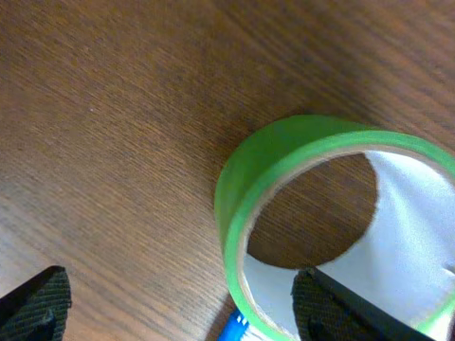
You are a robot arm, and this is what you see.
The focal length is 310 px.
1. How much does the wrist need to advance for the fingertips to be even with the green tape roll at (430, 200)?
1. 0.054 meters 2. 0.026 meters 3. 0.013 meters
2
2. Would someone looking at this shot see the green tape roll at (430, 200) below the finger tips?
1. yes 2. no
2
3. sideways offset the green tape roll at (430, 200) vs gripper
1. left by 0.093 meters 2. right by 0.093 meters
2
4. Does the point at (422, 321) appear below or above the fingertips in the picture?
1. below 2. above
1
